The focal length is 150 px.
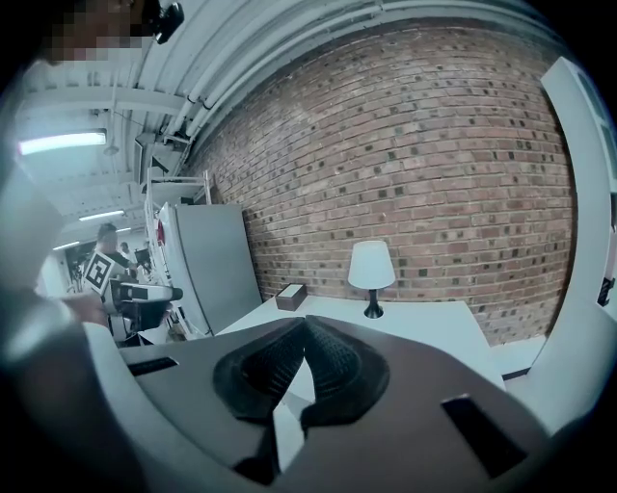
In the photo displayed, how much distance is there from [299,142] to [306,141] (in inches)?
1.92

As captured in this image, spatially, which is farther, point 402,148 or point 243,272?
point 243,272

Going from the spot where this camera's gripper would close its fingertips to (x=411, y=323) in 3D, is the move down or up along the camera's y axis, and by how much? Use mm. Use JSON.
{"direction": "down", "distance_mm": 307}

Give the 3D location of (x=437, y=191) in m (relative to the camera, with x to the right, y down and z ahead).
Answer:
(0.594, -0.237, 0.508)

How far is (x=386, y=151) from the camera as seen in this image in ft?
1.92

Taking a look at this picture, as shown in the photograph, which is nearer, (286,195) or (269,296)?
(286,195)

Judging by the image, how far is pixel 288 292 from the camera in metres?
0.90

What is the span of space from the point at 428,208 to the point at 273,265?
1.06 m

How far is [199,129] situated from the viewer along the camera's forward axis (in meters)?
1.11

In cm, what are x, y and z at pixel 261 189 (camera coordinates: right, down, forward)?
(-33.6, -40.7, 103.1)

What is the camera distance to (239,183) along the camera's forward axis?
3.778ft

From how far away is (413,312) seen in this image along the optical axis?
578mm

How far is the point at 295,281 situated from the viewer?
1039 mm

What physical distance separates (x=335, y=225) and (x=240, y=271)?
2.542 ft

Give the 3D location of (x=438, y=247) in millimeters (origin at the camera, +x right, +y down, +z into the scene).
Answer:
(624, 23, 550)

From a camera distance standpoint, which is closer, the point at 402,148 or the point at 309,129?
the point at 402,148

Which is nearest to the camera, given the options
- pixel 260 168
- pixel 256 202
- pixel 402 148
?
pixel 402 148

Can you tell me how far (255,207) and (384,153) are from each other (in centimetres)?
94.1

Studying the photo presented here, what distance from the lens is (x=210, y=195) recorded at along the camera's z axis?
57.41 inches

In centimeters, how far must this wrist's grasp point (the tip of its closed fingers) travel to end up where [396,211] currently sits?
71.0

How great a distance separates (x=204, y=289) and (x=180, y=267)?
0.21m

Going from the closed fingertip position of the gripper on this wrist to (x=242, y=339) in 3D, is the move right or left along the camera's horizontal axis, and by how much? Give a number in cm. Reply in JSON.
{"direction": "left", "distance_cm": 2.6}

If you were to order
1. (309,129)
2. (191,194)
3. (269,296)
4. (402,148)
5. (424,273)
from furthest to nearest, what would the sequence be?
1. (191,194)
2. (269,296)
3. (309,129)
4. (424,273)
5. (402,148)

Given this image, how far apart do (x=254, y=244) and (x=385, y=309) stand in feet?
3.44

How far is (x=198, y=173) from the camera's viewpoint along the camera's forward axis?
5.188ft

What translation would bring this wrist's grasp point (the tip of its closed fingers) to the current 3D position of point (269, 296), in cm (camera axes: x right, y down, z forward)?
(-32.3, 42.1, 112.6)

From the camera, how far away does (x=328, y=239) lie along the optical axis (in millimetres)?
842
